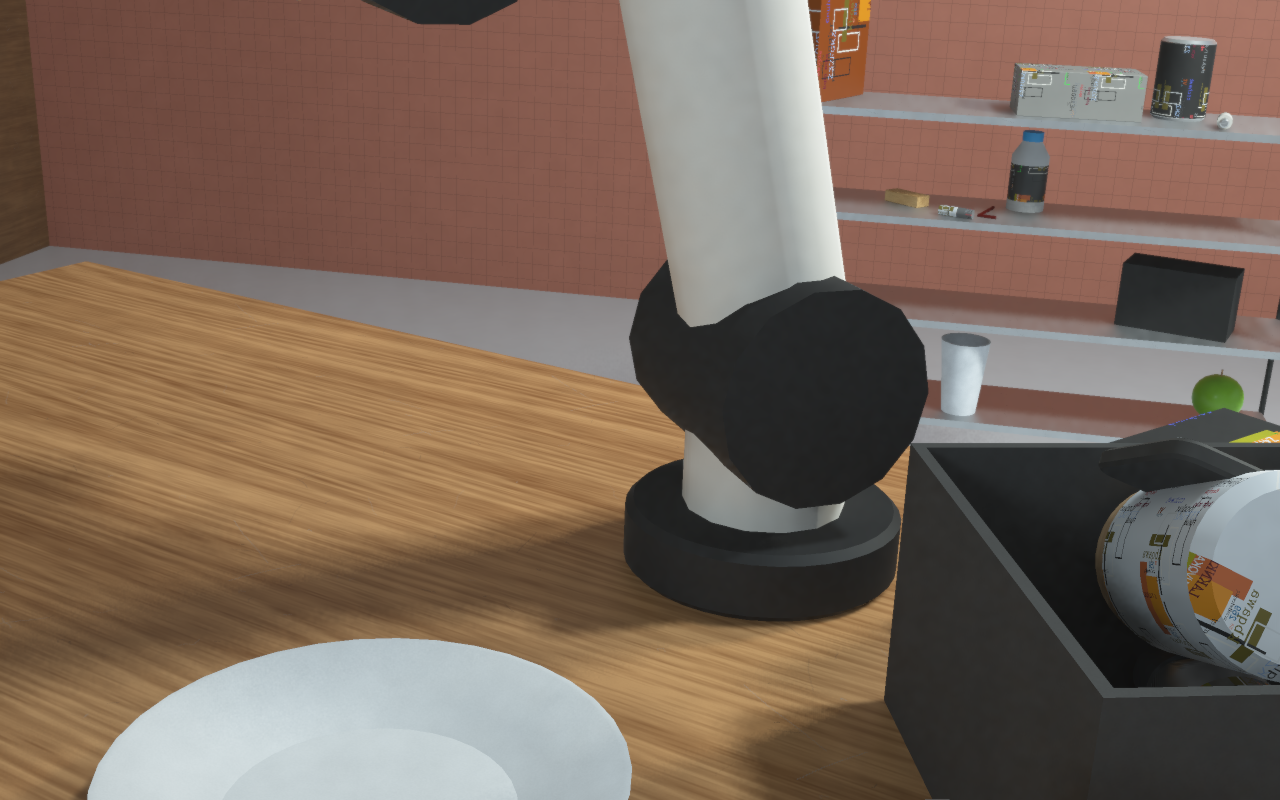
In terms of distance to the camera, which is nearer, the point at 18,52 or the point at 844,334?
the point at 844,334

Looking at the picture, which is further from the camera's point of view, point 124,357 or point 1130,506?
point 124,357

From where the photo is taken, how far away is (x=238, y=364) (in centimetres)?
104.5

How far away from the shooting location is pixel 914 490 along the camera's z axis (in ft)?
1.96

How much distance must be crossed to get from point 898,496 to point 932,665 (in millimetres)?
294

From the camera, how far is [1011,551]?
0.62 meters

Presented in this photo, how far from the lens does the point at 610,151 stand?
3.79 m

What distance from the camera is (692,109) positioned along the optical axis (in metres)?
0.64

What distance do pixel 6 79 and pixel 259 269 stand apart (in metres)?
0.83

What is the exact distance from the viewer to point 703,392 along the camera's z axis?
682 millimetres

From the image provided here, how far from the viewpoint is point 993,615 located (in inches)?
19.85

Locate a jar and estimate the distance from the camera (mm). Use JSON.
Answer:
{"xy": [1200, 570], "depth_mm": 495}

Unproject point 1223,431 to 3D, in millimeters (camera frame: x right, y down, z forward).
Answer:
(305, 16, 768)

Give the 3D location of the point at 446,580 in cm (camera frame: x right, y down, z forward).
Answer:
(-9.7, 9.0, 73.5)

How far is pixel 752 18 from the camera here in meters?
0.63

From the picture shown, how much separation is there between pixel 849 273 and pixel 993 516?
10.472 ft

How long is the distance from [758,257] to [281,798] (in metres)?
0.31

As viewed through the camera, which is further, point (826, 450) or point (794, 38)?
point (826, 450)
